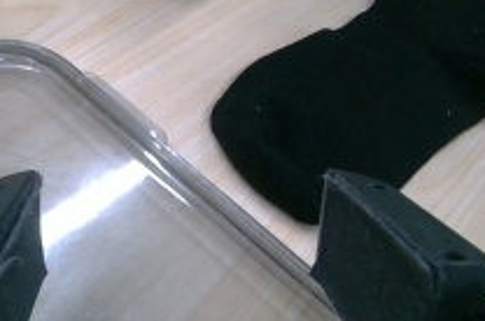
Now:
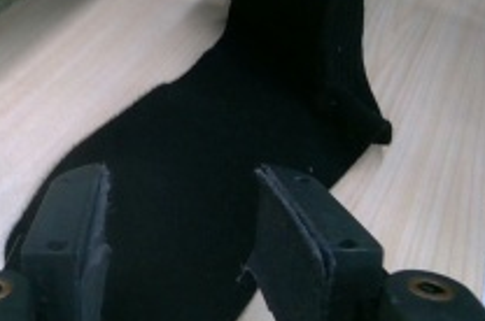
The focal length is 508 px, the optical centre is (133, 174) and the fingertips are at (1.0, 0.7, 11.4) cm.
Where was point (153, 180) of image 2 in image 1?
[321, 93]
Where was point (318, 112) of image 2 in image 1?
[456, 71]
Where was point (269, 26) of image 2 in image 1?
out of view
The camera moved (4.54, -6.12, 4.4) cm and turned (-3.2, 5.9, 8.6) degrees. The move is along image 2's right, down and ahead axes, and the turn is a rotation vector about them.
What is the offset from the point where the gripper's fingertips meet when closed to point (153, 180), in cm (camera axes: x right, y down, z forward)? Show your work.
In image 1: (321, 93)
Lens distortion: small
Corrected for the turn = (321, 93) rotated by (3.2, -5.9, -8.6) degrees = (250, 44)
Shift in y = 44 − 180 = -136 px
Pixels from centre = 44 − 174 = -130 px
Depth = (focal length × move down − pixels from centre × move ahead) ÷ shift = (508 × (-6.12) − (-130) × 4.4) ÷ (-136) = (-3108.96 − (-572)) ÷ (-136) = -2536.96 ÷ (-136) = 18.7 cm
Right of the camera = (x − centre x) × depth ÷ focal length = (153 − 133) × 18.7 ÷ 508 = 0.7 cm
Down from the camera = (y − centre y) × depth ÷ focal length = (180 − 174) × 18.7 ÷ 508 = 0.2 cm
From the fingertips = (right, down, depth) − fingertips = (0.7, 0.2, 18.7) − (1.0, 0.7, 11.4) = (-0.3, -0.5, 7.3) cm
Between the fingers? no
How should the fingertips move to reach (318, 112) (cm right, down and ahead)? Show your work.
In image 1: (456, 71)
Lens distortion: small
Corrected for the turn = (456, 71) rotated by (3.2, -5.9, -8.6) degrees = (371, 6)
Shift in y = 6 − 112 = -106 px
Pixels from centre = 6 − 174 = -168 px
Depth = (focal length × move down − pixels from centre × move ahead) ÷ shift = (508 × (-6.12) − (-168) × 4.4) ÷ (-106) = (-3108.96 − (-739.2)) ÷ (-106) = -2369.76 ÷ (-106) = 22.4 cm
Right of the camera = (x − centre x) × depth ÷ focal length = (318 − 133) × 22.4 ÷ 508 = 8.2 cm
Down from the camera = (y − centre y) × depth ÷ focal length = (112 − 174) × 22.4 ÷ 508 = -2.7 cm
From the fingertips = (right, down, depth) − fingertips = (8.2, -2.7, 22.4) − (1.0, 0.7, 11.4) = (7.2, -3.4, 11.0) cm
Between the fingers? no
